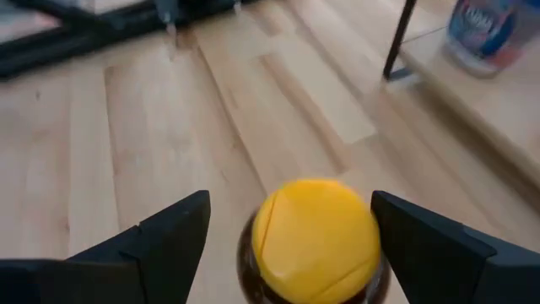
Prompt: Pixel (155, 73) is how far from the camera? Answer in cm. Digits only.
Response: 37.2

Prompt: Work out how far pixel (336, 176) is from the yellow cap @ (316, 238). Answer in cm. Digits only.
Response: 17.3

Prompt: I want to know how far the yellow cap @ (316, 238) is from the camera. Answer in cm. Digits only.
Response: 9.7

